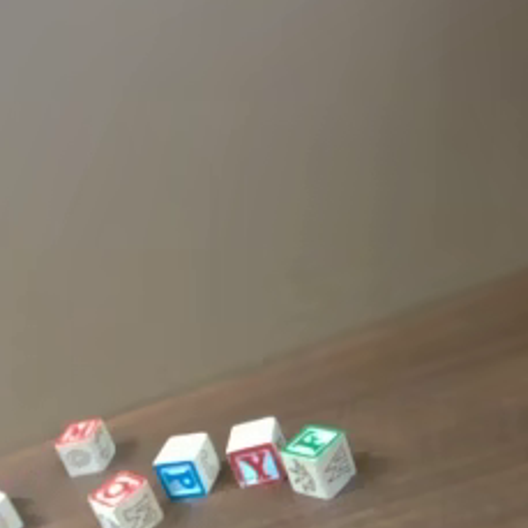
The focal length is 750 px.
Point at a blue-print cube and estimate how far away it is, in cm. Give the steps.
Location: (187, 464)
Edge pixels: (186, 436), (186, 499)
Apparent size = 499 - 436 = 63 px
Actual size: about 4.0 cm
Distance from the camera = focal length * actual size / apparent size = 750 * 4.0 / 63 = 47.6 cm
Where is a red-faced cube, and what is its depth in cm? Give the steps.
Location: (254, 441)
Edge pixels: (251, 422), (262, 483)
Apparent size = sqrt((262 - 251)^2 + (483 - 422)^2) = 62 px
Actual size: about 3.9 cm
Distance from the camera = focal length * actual size / apparent size = 750 * 3.9 / 62 = 47.2 cm
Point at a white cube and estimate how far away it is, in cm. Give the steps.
Location: (127, 506)
Edge pixels: (100, 523), (154, 492)
Apparent size = sqrt((154 - 100)^2 + (523 - 492)^2) = 62 px
Actual size: about 3.8 cm
Distance from the camera = focal length * actual size / apparent size = 750 * 3.8 / 62 = 46.0 cm
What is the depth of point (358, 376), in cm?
55.6
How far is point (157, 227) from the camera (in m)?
0.582
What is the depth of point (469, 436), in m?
0.443
